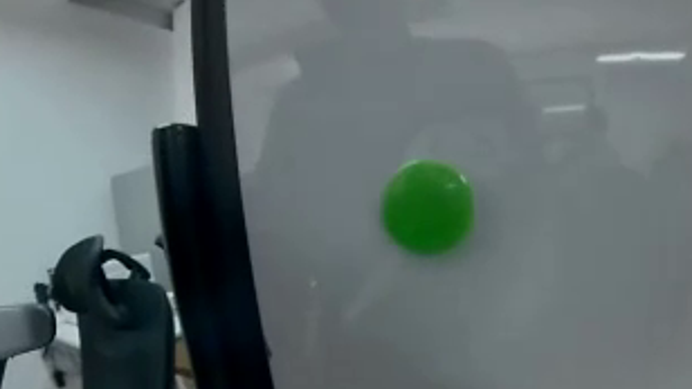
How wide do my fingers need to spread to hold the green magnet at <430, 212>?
about 1 in
